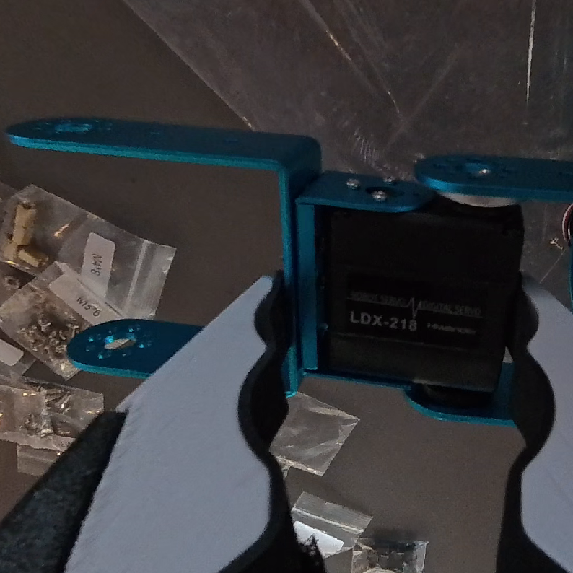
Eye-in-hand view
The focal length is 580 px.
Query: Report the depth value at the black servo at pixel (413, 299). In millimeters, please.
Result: 121
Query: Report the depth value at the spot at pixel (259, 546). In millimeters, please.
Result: 69
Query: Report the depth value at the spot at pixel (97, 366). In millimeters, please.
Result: 153
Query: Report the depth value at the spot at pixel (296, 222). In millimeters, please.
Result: 123
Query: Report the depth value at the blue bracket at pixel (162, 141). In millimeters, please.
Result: 130
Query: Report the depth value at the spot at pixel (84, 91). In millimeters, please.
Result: 218
